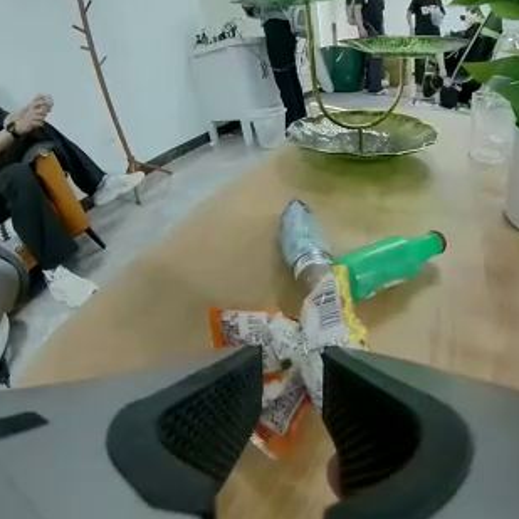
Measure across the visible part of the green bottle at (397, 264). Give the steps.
Real span ≈ 3.2 cm
Endpoints: (386, 239), (404, 279)
Apparent span = √((404 - 386)² + (279 - 239)²) = 44 px
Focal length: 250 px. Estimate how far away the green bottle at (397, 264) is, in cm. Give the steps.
Depth = focal length · real span / apparent span = 250 · 3.2 / 44 = 18.2 cm
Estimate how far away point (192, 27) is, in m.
1.707
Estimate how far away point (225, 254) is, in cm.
24.4
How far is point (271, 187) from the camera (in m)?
0.346
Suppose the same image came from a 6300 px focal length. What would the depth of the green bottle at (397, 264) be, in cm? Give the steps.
Depth = focal length · real span / apparent span = 6300 · 3.2 / 44 = 458.2 cm
